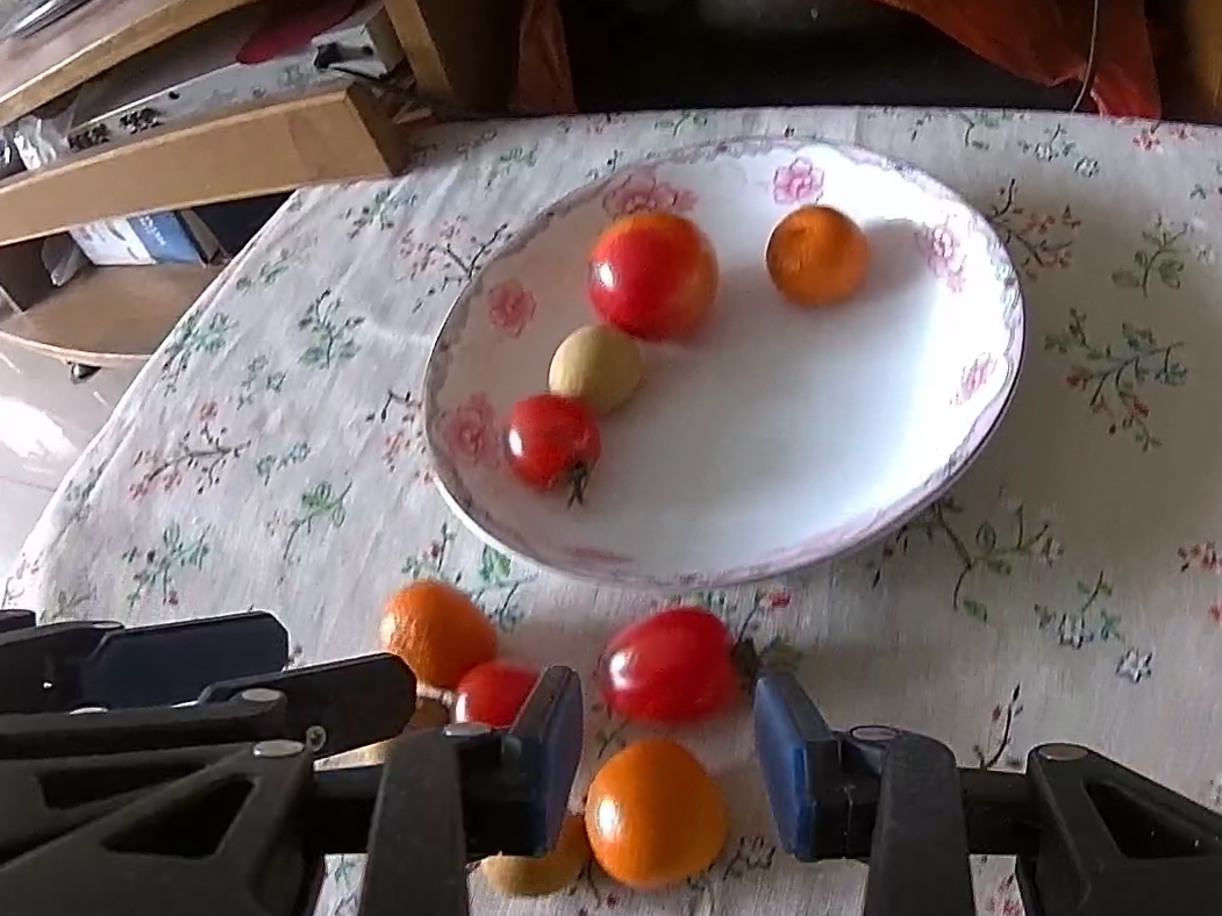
- Would you say the small tan round fruit near (x=600, y=362) is narrower than 0.5 inches? Reply YES or NO.
- NO
- is the red tomato near (x=652, y=262) less than 1 inch across
Reply YES or NO.
- NO
- Where is the red tomato near (x=652, y=262) vertically in the frame compared to the small orange near (x=652, y=802), up or down?
- Up
- If you start at the small orange near (x=652, y=802) and move toward the small tan round fruit near (x=600, y=362) in the picture, do you go down or up?
- Up
- Assuming the white floral plate near (x=774, y=441) stays put, should the small orange near (x=652, y=802) be carried down or up in the picture to reach it?
- Up
